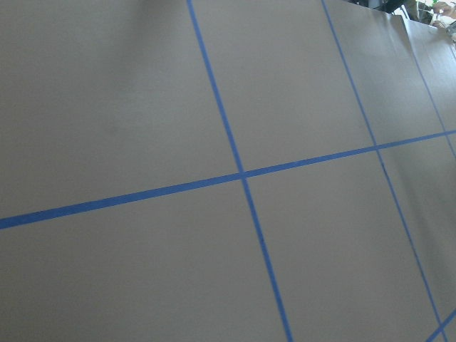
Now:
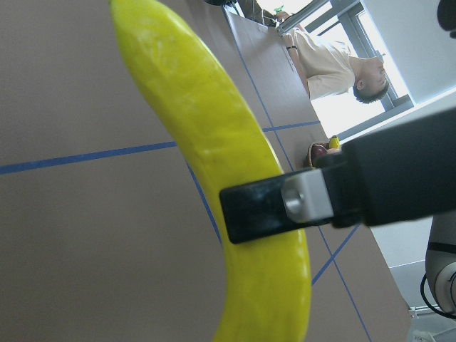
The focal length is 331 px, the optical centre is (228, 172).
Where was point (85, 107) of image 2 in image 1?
[318, 118]
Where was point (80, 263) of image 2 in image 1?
[326, 236]
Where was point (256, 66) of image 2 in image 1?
[429, 70]
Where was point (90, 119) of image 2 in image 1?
[322, 127]
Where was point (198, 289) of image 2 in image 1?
[395, 270]
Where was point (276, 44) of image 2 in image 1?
[444, 43]
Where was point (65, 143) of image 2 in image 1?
[311, 146]
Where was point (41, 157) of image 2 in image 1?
[300, 156]
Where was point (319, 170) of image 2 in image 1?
out of view
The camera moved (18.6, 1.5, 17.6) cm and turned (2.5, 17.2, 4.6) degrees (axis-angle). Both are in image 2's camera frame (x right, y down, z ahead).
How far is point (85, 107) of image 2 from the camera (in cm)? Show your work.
In image 1: (318, 118)
Lens distortion: small
Corrected for the turn = (318, 118) rotated by (-2.5, -17.2, -4.6) degrees = (213, 131)
Parallax in x = 213 - 85 = 128 px
Pixels from centre = 213 - 228 = -15 px
Depth = (focal length × move right - pixels from centre × move ahead) / parallax = (331 × 18.6 - (-15) × 17.6) / 128 = (6156.6 - (-264)) / 128 = 6420.6 / 128 = 50.2 cm
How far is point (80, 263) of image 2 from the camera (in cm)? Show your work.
In image 1: (326, 236)
Lens distortion: small
Corrected for the turn = (326, 236) rotated by (-2.5, -17.2, -4.6) degrees = (230, 244)
Parallax in x = 230 - 80 = 150 px
Pixels from centre = 230 - 228 = 2 px
Depth = (focal length × move right - pixels from centre × move ahead) / parallax = (331 × 18.6 - 2 × 17.6) / 150 = (6156.6 - 35.2) / 150 = 6121.4 / 150 = 40.8 cm
